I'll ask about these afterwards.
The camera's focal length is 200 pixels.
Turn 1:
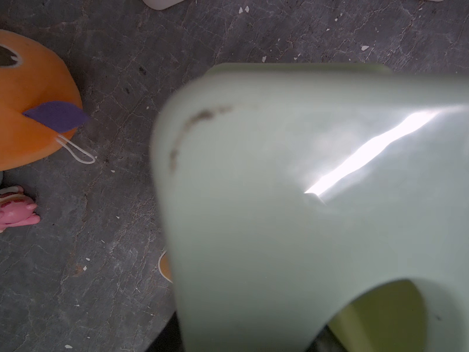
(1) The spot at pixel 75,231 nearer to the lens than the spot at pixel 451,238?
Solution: no
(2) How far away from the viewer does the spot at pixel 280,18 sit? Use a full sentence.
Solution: From where the picture was taken, the spot at pixel 280,18 is about 22 centimeters away.
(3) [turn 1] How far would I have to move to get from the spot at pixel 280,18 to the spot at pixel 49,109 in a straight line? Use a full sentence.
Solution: Measured point to point, the spot at pixel 280,18 and the spot at pixel 49,109 are 24 centimeters apart.
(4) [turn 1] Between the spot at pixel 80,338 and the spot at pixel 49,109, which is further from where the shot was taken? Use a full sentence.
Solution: Seen from the camera, of the spot at pixel 49,109 and the spot at pixel 80,338 the further one is the spot at pixel 80,338.
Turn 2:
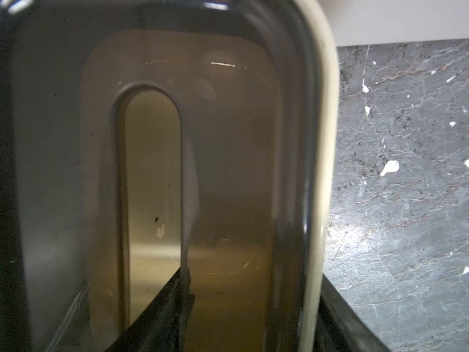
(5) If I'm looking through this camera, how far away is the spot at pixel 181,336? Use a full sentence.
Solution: The camera sees the spot at pixel 181,336 at a depth of 8 centimeters.
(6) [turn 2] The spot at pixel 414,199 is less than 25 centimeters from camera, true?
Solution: yes
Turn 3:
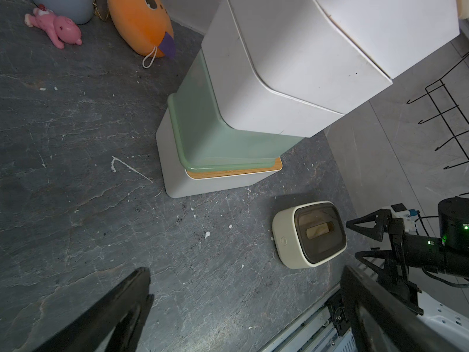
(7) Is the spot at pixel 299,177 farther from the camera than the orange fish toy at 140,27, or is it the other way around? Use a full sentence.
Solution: Comparing the orange fish toy at 140,27 and the spot at pixel 299,177, the more distant object is the spot at pixel 299,177.
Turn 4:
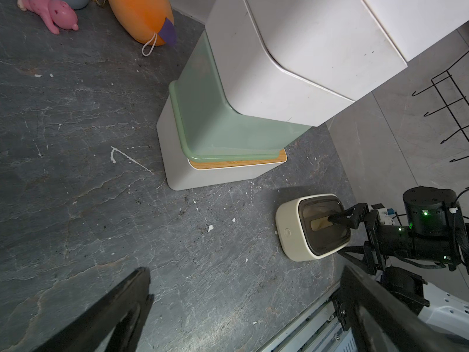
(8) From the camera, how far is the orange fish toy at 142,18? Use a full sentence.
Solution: The orange fish toy at 142,18 lies at roughly 34 centimeters from the camera.
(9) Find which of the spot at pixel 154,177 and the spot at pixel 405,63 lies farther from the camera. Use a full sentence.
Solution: Of the two, the spot at pixel 154,177 and the spot at pixel 405,63, the farther is the spot at pixel 154,177.
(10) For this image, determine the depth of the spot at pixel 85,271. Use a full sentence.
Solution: Relative to the camera, the spot at pixel 85,271 sits at a depth of 25 centimeters.
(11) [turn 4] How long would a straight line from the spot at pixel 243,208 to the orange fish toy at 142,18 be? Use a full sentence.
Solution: The direct distance between the spot at pixel 243,208 and the orange fish toy at 142,18 works out to 36 centimeters.
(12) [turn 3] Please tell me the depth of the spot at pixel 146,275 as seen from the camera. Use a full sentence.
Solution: In camera coordinates, the spot at pixel 146,275 has a depth of 10 centimeters.
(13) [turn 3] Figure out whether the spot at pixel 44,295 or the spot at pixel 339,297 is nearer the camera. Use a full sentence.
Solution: Of the two, the spot at pixel 339,297 and the spot at pixel 44,295, the one nearest the camera is the spot at pixel 44,295.
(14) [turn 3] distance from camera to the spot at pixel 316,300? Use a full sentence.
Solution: Looking through the camera, the spot at pixel 316,300 is about 45 centimeters away.
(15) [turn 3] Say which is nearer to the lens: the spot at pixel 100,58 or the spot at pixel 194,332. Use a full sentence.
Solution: Between the spot at pixel 100,58 and the spot at pixel 194,332, the one more in the foreground is the spot at pixel 194,332.
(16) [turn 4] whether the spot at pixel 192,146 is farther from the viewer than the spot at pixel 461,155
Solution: no
